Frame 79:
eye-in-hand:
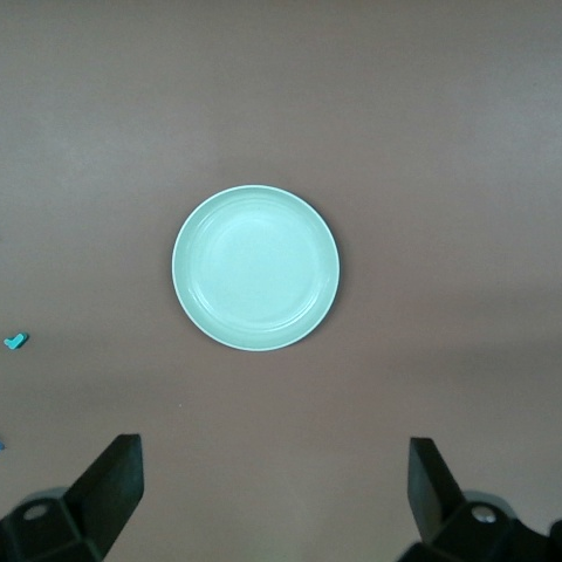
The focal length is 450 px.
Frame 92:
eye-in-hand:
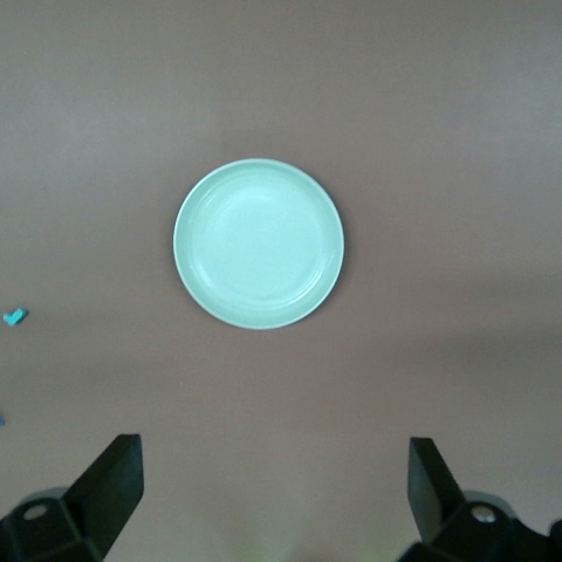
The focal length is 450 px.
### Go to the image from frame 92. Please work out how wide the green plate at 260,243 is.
Approximately 7.9 inches

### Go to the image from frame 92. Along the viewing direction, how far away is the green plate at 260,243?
Approximately 21.5 inches

